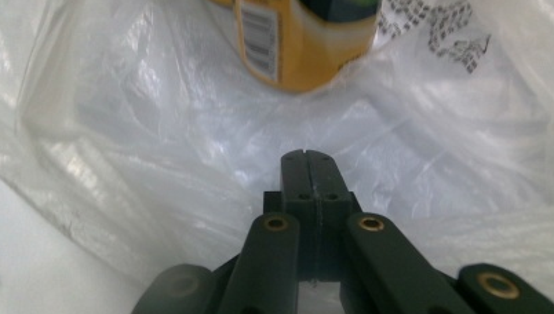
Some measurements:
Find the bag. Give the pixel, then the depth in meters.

(157, 130), 0.121 m

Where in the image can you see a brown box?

Not in frame

